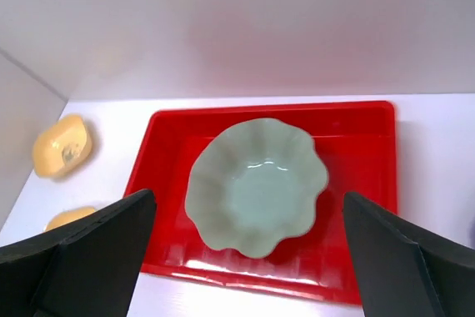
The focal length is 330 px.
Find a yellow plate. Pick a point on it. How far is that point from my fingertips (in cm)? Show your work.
Where the fingertips would meet: at (247, 198), depth ≈ 14.9 cm
Yellow plate: at (62, 146), depth ≈ 76.4 cm
Ahead = object depth - fingertip depth = 76.4 - 14.9 = 61.5 cm
Right of the fingertips ≈ -45.9 cm
Down from the fingertips ≈ -4.2 cm
Total distance = sqrt(ahead^2 + right^2 + down^2) = sqrt(61.5^2 + (-45.9)^2 + (-4.2)^2) = 76.9 cm
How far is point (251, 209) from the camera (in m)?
0.53
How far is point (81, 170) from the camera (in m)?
0.72
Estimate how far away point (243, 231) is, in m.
0.50
